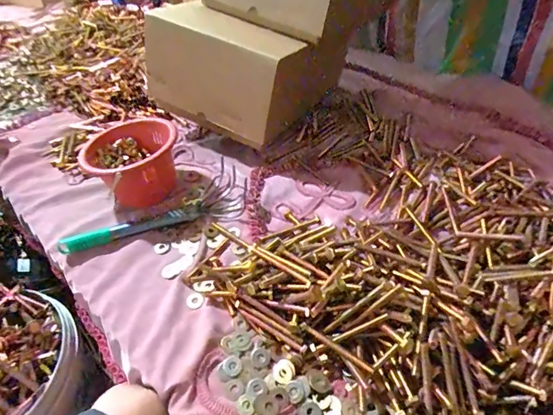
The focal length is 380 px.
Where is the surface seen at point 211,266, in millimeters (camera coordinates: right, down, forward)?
(-103, 92, 593)

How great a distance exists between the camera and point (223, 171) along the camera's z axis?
748 millimetres

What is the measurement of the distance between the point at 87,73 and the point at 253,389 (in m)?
0.94

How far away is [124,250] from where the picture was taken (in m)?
0.64

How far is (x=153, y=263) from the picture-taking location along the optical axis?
623mm

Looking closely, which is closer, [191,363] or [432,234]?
[191,363]

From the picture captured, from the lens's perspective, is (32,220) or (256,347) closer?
(256,347)

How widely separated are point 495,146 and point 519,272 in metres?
0.39

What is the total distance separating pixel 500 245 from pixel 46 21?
1543 mm

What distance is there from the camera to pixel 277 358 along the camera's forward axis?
0.50 meters

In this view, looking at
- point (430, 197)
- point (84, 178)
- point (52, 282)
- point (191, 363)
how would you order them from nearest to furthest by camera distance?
point (191, 363) → point (430, 197) → point (84, 178) → point (52, 282)

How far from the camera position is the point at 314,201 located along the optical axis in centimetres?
70.9

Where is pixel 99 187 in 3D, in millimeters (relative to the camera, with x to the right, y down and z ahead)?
(-351, -40, 736)

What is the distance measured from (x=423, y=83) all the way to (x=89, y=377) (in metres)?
1.02

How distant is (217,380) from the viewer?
1.606 feet

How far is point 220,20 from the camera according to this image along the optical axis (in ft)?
2.96

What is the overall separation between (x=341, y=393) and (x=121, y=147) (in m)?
0.58

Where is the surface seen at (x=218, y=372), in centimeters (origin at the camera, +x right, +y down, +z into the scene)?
(-7.6, 21.7, 49.6)

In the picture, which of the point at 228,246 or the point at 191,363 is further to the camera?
the point at 228,246

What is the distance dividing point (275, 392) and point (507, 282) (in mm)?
334

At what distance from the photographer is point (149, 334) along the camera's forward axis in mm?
539

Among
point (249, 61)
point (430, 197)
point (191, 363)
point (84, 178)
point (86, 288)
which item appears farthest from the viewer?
point (249, 61)

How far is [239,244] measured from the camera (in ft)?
2.12
